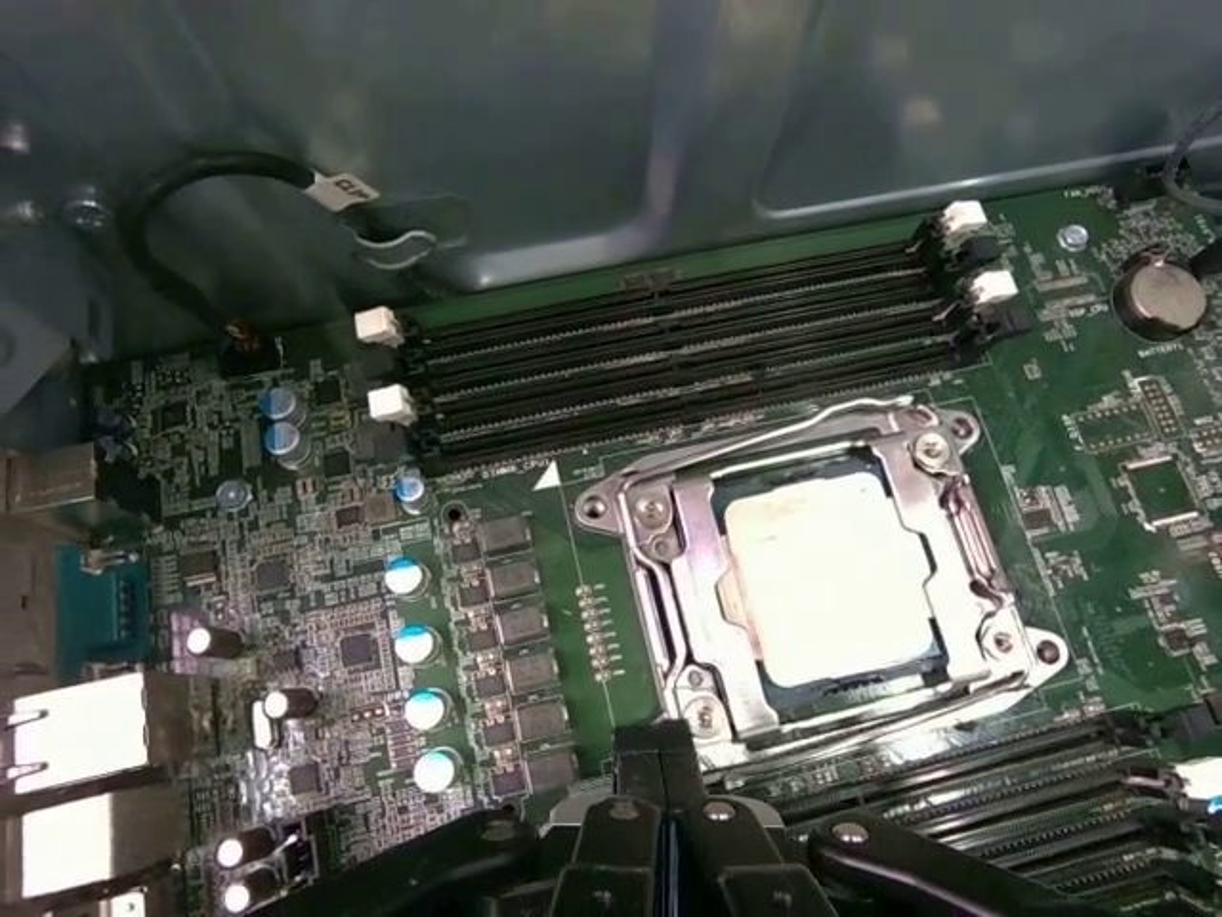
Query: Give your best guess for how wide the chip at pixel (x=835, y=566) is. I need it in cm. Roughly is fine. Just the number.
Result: 4
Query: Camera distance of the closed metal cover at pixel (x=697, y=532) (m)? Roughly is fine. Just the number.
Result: 0.17
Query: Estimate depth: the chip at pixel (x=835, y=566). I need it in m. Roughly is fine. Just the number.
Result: 0.17
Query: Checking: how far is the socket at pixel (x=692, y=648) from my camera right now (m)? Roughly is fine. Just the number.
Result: 0.17
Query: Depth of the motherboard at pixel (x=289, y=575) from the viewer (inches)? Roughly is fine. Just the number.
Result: 7
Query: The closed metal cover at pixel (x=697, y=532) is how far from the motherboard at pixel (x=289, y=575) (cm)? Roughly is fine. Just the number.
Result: 9
